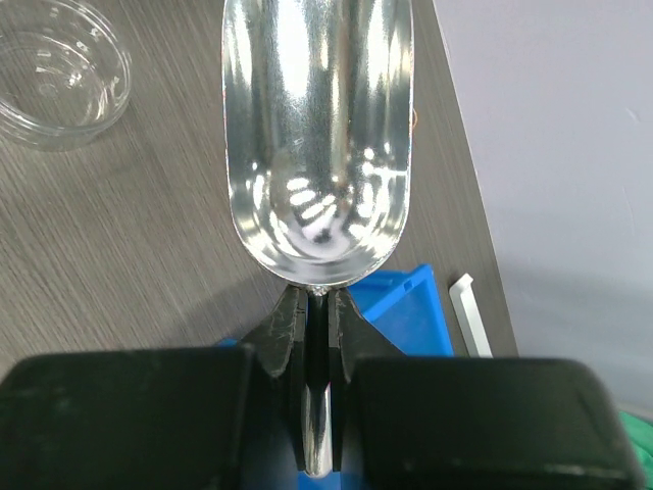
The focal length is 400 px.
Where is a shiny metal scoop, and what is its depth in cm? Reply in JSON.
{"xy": [318, 70], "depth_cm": 11.6}
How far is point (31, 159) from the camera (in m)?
0.268
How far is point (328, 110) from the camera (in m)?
0.120
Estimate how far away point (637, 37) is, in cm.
43.6
